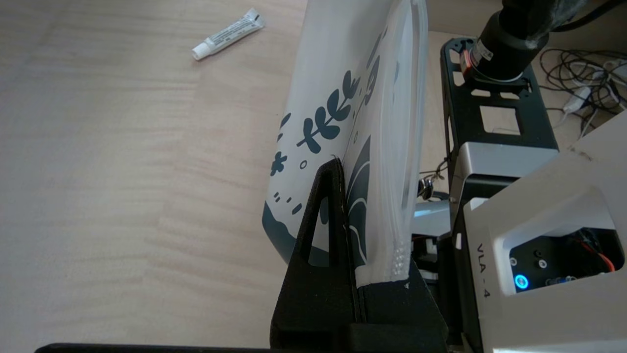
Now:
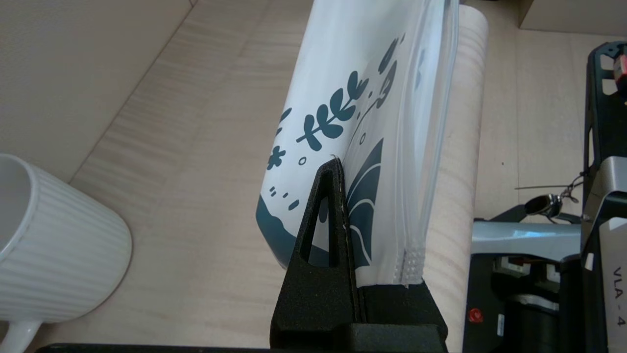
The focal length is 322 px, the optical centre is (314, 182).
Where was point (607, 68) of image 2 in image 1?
[455, 62]
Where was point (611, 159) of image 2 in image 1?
[466, 144]
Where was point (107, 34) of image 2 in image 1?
out of view
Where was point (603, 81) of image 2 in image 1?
[453, 73]
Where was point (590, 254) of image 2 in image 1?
[459, 234]
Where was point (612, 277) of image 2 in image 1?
[476, 253]
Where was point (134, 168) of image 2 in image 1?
out of view
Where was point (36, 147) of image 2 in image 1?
out of view
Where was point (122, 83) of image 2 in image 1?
out of view
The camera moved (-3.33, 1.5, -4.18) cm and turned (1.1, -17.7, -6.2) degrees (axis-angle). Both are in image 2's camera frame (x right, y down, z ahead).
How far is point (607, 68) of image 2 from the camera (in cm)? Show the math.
Same point in image 1: (455, 62)
Lens distortion: small
Corrected for the turn = (455, 62) rotated by (-1.1, 17.7, 6.2) degrees = (612, 68)
Disparity in x = 612 − 607 = 5 px, too small to triangulate
Depth ≈ 47.6 cm
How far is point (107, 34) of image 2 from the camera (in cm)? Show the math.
Same point in image 1: out of view, so can't triangulate
Depth ≈ 31.9 cm
